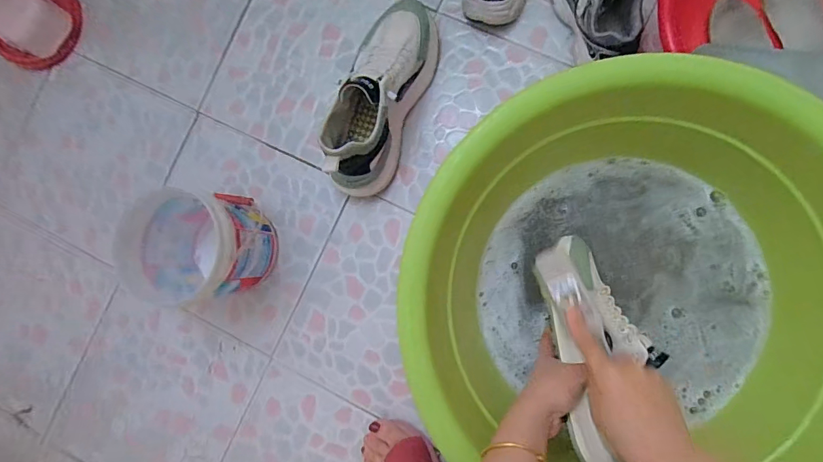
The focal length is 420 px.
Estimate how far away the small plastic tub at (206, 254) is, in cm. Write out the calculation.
Endpoints: (115, 247), (278, 247)
Actual size ~ 22.7 cm
Apparent size = 278 - 115 = 163 px
Distance = focal length * actual size / apparent size = 420 * 22.7 / 163 = 58.5 cm
